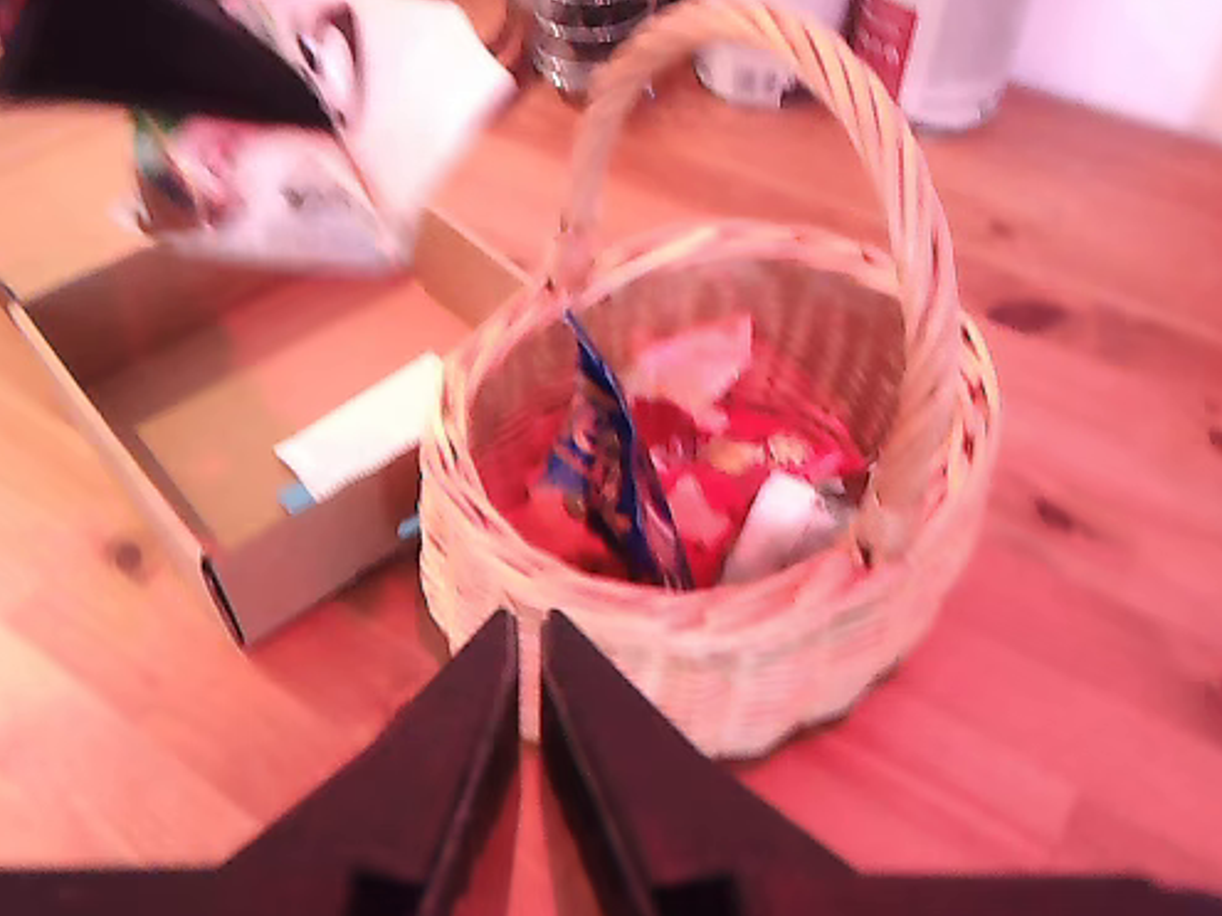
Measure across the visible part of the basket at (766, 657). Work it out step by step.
Real size ≈ 18.4 cm
Edge pixels: (515, 297), (974, 538)
Size in pixels = √((974 - 515)² + (538 - 297)²) = 518 px
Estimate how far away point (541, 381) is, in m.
0.45
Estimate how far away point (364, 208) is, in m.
0.31
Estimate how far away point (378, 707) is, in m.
0.45
